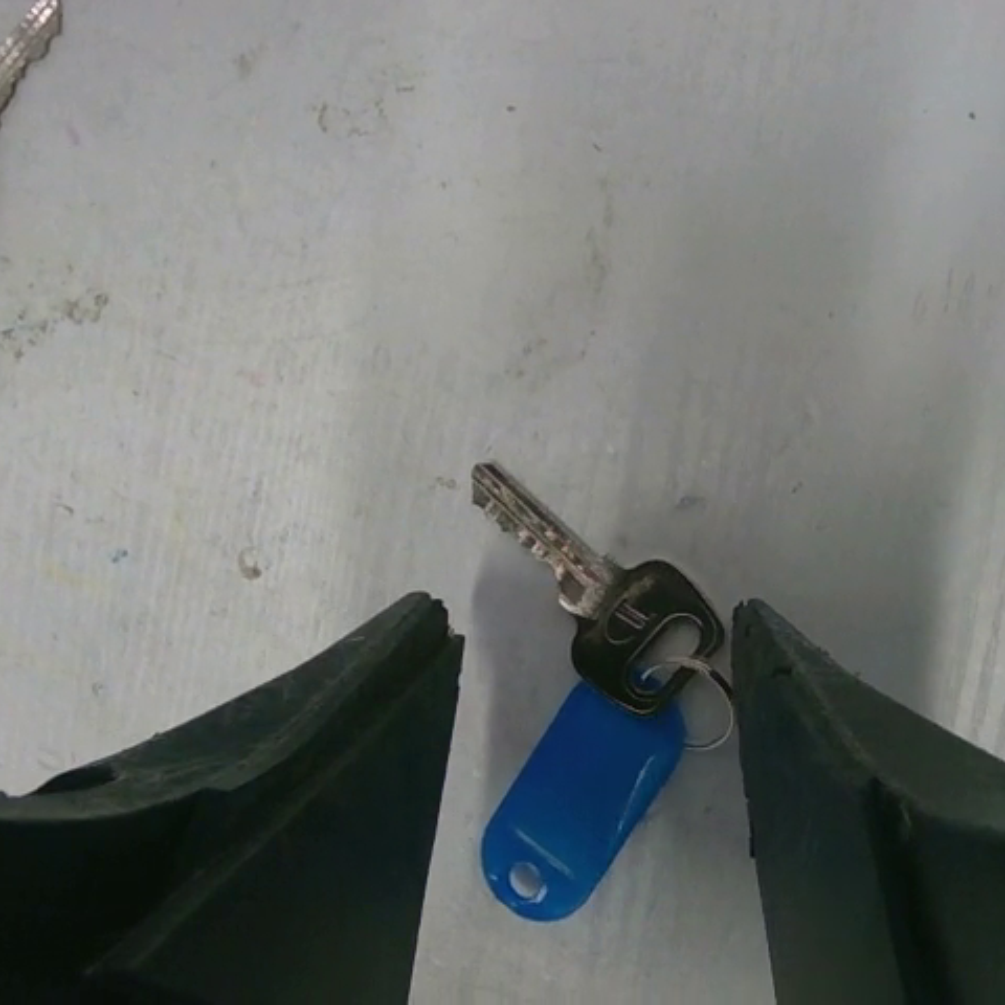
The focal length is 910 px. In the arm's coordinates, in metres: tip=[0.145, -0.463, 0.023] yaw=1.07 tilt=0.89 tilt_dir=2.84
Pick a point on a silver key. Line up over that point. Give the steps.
Silver key: pixel (21, 51)
Spot straight below the gripper: (598, 611)
Offset right in the picture ≈ -0.124 m
Offset up in the picture ≈ 0.111 m
Picture right, in the arm's axes = (cos(yaw), sin(yaw)) = (cos(1.07), sin(1.07)) = (0.480, 0.877)
Picture up, in the arm's axes = (-sin(yaw), cos(yaw)) = (-0.877, 0.480)
Move = offset right * picture right + offset up * picture up = -0.124 * (0.480, 0.877) + 0.111 * (-0.877, 0.480) = (-0.157, -0.055) m
Goal = tip + move = (0.145, -0.463) + (-0.157, -0.055) = (-0.012, -0.518) m
Length of the move = sqrt((-0.157)^2 + (-0.055)^2) = 0.166 m
Already lined up (within 0.02 m)? 0.166 >= 0.02, so no
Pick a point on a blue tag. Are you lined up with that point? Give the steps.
Blue tag: pixel (601, 763)
Spot straight below the gripper: (598, 611)
Offset right in the picture ≈ 0.001 m
Offset up in the picture ≈ -0.025 m
Picture right, in the arm's axes = (cos(yaw), sin(yaw)) = (cos(1.07), sin(1.07)) = (0.480, 0.877)
Picture up, in the arm's axes = (-sin(yaw), cos(yaw)) = (-0.877, 0.480)
Move = offset right * picture right + offset up * picture up = 0.001 * (0.480, 0.877) + (-0.025) * (-0.877, 0.480) = (0.022, -0.011) m
Goal = tip + move = (0.145, -0.463) + (0.022, -0.011) = (0.167, -0.474) m
Length of the move = sqrt(0.022^2 + (-0.011)^2) = 0.025 m
Lined up (within 0.02 m)? 0.025 >= 0.02, so no
